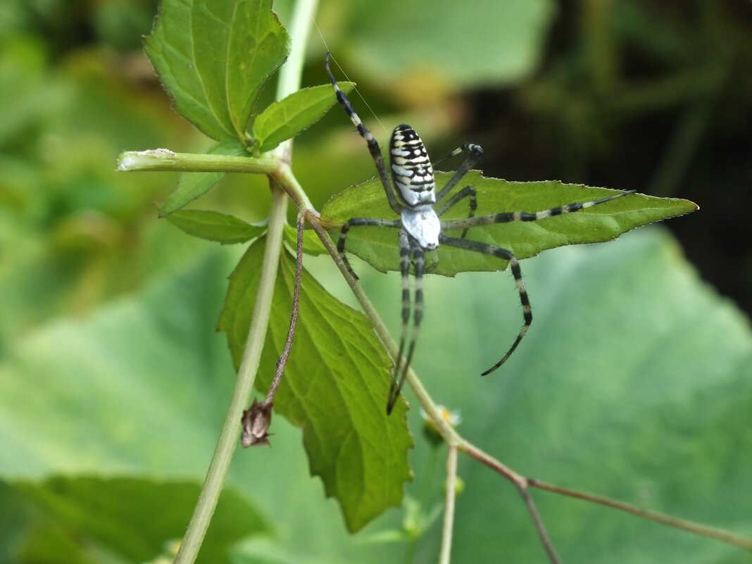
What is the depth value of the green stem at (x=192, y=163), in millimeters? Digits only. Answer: 182
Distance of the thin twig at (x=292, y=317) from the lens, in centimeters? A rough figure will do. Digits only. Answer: 19
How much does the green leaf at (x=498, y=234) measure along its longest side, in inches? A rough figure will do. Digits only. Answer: 2
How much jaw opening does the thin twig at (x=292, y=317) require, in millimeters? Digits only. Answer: 1
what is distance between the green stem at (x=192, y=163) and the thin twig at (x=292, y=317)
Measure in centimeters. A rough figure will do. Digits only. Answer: 3
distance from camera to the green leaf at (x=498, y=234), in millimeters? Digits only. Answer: 200
